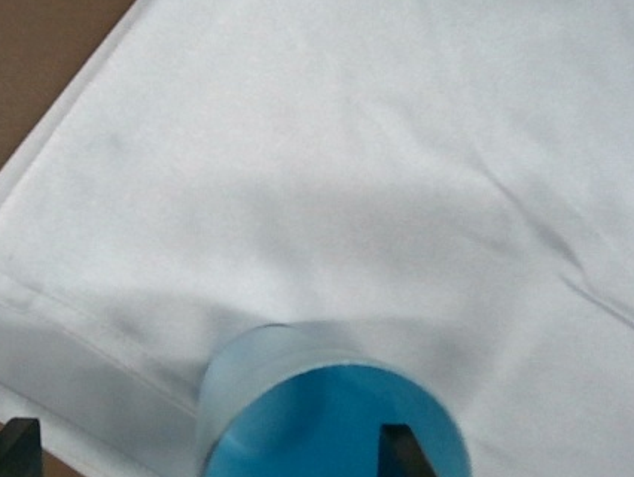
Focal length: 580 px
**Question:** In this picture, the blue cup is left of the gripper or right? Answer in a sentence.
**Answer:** With the gripper as reference, the blue cup sits to the right.

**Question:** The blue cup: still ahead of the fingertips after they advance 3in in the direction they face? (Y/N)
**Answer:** N

